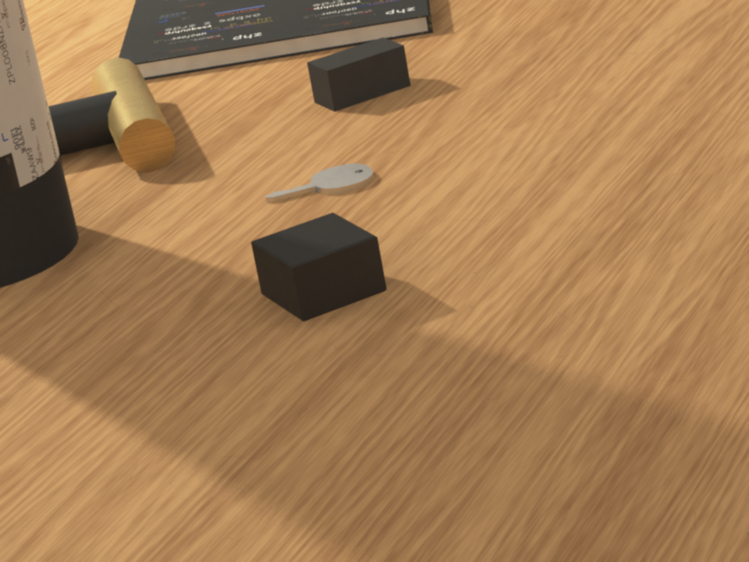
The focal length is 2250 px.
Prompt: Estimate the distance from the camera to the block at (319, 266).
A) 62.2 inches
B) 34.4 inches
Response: B)

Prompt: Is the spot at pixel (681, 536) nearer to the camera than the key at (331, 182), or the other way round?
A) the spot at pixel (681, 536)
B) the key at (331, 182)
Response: A)

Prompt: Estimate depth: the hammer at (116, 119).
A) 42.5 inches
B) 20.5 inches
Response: A)

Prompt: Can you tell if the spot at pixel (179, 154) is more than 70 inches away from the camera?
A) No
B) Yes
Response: A)

